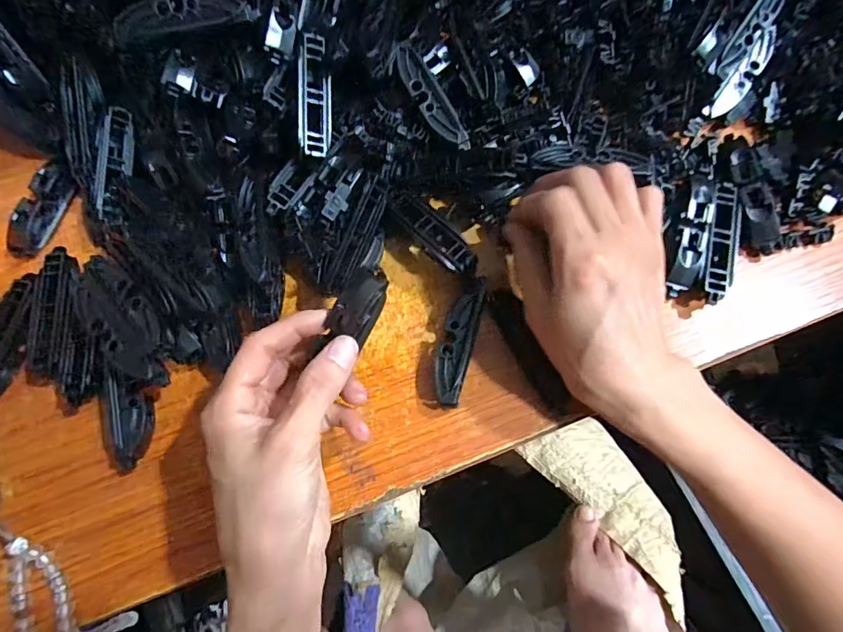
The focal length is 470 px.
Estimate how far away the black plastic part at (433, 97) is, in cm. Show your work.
Opposite edges: (398, 46), (461, 149)
Physical span ≈ 7.7 cm
Span in pixels = √((461 − 398)² + (149 − 46)²) = 121 px
Depth = focal length × physical span ÷ span in pixels = 470 × 7.7 ÷ 121 = 29.9 cm
